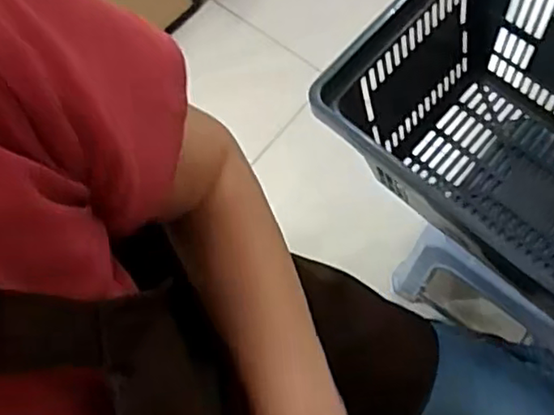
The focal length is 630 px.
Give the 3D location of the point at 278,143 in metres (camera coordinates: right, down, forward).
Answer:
(0.012, -0.134, 1.312)

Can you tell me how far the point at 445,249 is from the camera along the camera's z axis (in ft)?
2.696

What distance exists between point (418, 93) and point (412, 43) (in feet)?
0.355

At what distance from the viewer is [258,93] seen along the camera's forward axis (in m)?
1.310

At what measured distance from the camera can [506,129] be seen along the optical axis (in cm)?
84.8

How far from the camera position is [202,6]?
4.529 feet

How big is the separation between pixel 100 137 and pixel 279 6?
1.269 metres

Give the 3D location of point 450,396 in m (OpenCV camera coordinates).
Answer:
(0.160, 0.172, 0.560)

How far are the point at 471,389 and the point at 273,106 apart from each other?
0.849 m

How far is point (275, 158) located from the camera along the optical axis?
4.329ft

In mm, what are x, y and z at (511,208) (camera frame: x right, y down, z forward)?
(319, 1, 809)

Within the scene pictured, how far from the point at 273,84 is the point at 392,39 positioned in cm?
66.8

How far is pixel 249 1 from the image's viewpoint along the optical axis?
4.704 ft

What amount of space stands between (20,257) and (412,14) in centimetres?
53.3

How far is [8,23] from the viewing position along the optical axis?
0.203m

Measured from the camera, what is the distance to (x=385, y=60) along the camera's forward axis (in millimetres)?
688

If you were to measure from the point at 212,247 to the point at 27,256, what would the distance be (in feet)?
0.606

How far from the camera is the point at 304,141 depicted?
4.268ft
